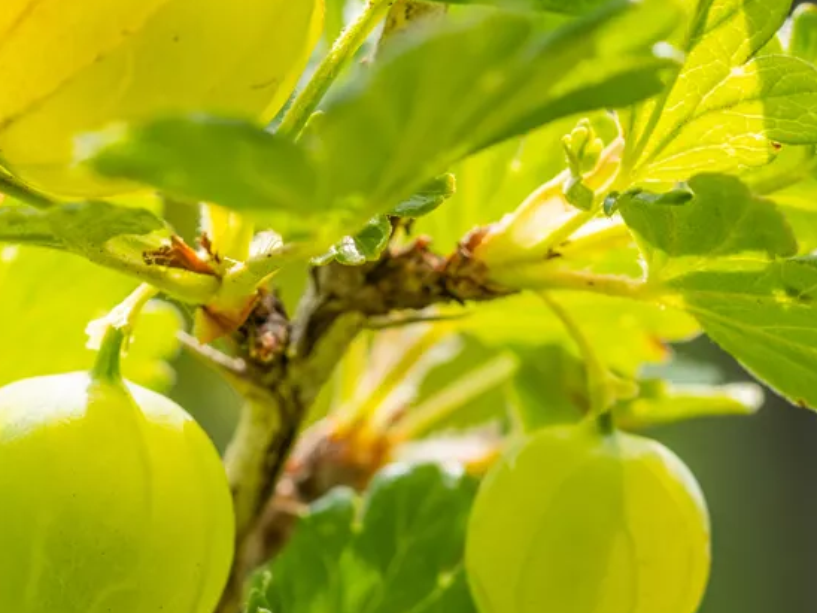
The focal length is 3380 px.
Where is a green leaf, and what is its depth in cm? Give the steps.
Position in the image: (409, 114)
Edge pixels: (100, 169), (667, 32)
Size in pixels = sqrt((667 - 100)^2 + (169 - 32)^2) = 583 px
Real size: about 2.8 cm
Distance from the camera = focal length * real size / size in pixels = 3380 * 2.8 / 583 = 16.2 cm
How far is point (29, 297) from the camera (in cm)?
22.5
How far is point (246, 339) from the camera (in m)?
0.206
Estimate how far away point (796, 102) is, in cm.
19.6
